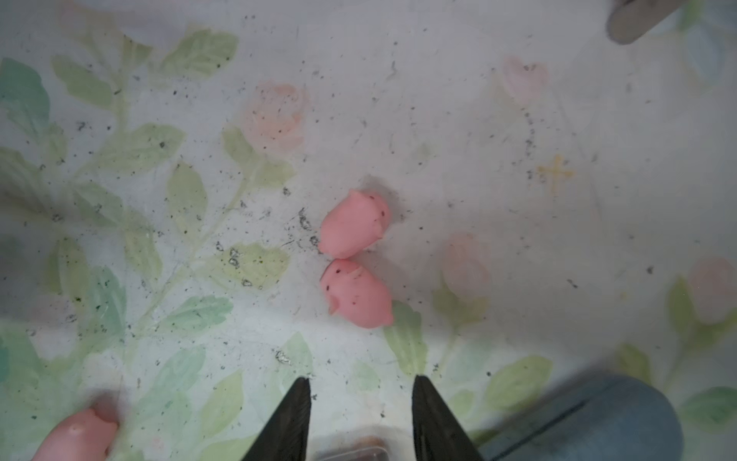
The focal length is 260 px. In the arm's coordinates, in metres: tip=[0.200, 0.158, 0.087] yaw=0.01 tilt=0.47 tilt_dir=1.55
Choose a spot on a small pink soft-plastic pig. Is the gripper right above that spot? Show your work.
Small pink soft-plastic pig: at (359, 298)
Going straight down, the gripper lands at: (356, 323)
Gap right in the image ≈ 0.001 m
Gap up in the image ≈ 0.020 m
Image right, in the arm's axes = (cos(yaw), sin(yaw)) = (cos(0.01), sin(0.01)) = (1.000, 0.010)
Image up, in the arm's axes = (-sin(yaw), cos(yaw)) = (-0.010, 1.000)
Move = gap right * image right + gap up * image up = 0.001 * (1.000, 0.010) + 0.020 * (-0.010, 1.000) = (0.001, 0.020) m
Target = tip + move = (0.200, 0.158) + (0.001, 0.020) = (0.201, 0.178) m
Length of the move = sqrt(0.001^2 + 0.020^2) = 0.02002 m
Lined up (within 0.02 m)? 0.02002 >= 0.02, so no
